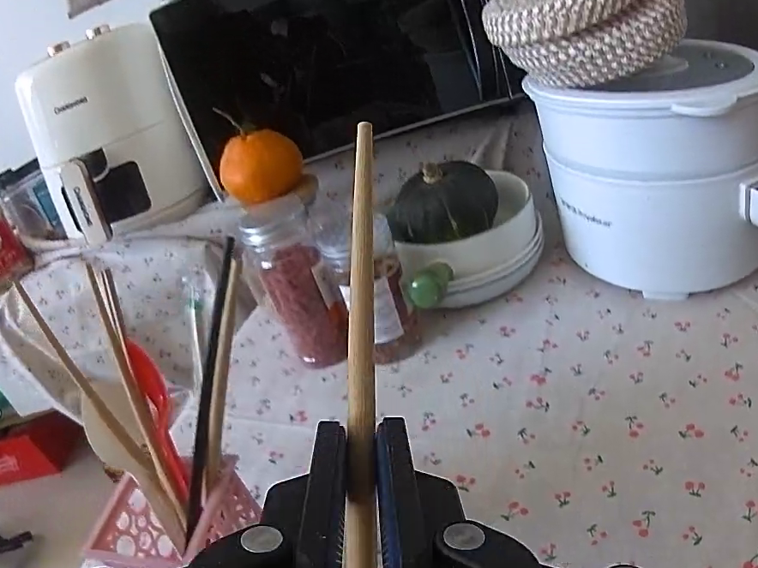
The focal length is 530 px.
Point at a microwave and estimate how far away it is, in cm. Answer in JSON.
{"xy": [348, 25], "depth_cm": 53.2}
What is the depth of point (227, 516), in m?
0.26
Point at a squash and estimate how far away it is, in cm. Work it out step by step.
Position in the image: (448, 203)
Opposite edges: (393, 205), (498, 198)
Apparent size = √((498 − 393)² + (205 − 198)²) = 105 px
Real size ≈ 9.8 cm
Depth = focal length × real size / apparent size = 530 × 9.8 / 105 = 49.5 cm
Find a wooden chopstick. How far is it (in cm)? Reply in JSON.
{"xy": [362, 516], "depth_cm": 11.1}
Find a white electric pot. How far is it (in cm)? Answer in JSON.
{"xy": [671, 199], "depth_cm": 33.5}
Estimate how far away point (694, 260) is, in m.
0.36
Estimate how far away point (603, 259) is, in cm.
41.2
